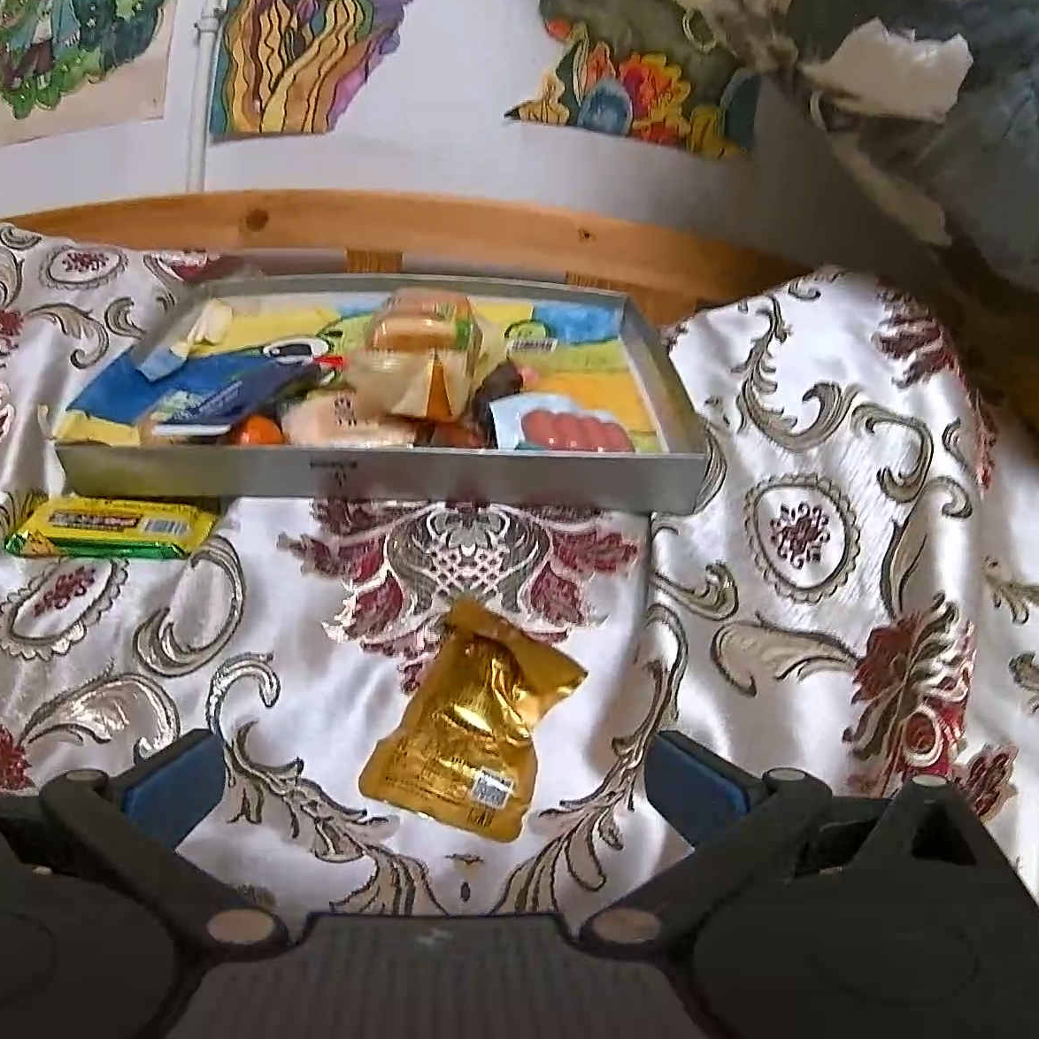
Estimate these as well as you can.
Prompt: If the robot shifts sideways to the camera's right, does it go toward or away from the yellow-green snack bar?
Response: away from

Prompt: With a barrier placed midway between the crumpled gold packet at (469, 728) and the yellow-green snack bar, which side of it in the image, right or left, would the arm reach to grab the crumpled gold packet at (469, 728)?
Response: right

